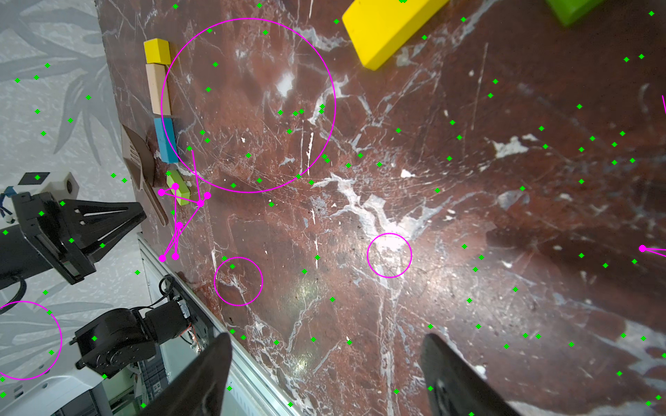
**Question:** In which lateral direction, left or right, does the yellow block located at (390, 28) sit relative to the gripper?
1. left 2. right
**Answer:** 2

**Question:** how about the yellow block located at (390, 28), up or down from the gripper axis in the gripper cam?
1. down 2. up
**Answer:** 2

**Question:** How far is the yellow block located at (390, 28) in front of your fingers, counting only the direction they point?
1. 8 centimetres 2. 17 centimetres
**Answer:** 1

